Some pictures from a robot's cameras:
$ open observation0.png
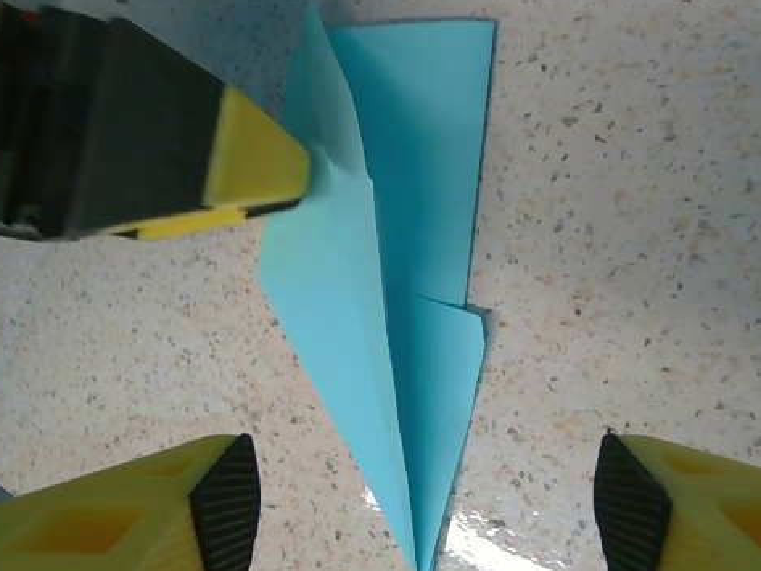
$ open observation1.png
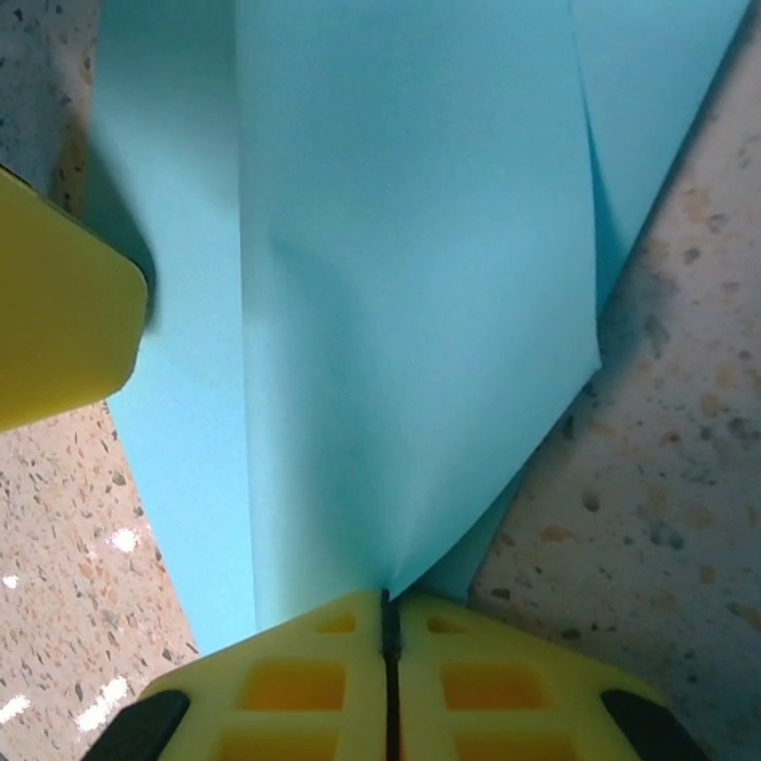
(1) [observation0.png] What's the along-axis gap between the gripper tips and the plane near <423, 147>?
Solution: 152 millimeters
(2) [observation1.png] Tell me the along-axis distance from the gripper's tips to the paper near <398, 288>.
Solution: 7 millimeters
